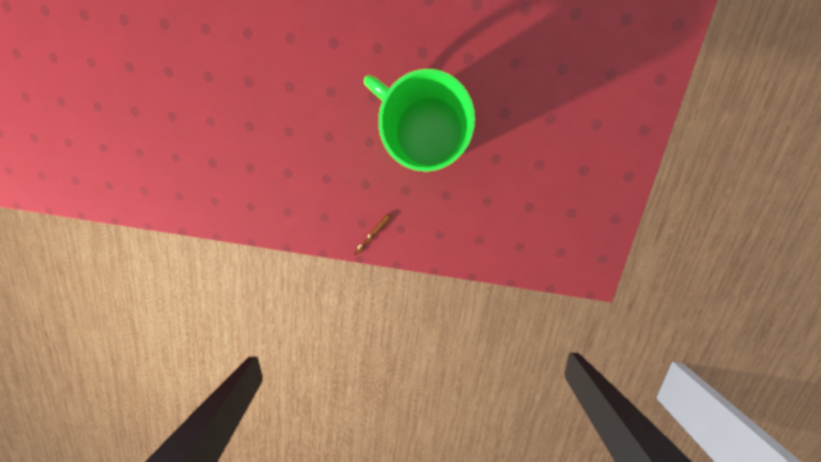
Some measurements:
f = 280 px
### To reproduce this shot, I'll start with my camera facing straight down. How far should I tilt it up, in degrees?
15°.

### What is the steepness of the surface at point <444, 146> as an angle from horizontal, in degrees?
1°.

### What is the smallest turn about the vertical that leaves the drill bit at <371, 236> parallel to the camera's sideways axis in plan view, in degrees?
49°.

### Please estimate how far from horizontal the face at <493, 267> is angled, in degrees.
0°.

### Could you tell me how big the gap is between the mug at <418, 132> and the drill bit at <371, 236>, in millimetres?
74 mm.

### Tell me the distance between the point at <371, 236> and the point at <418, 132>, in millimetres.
150 mm.

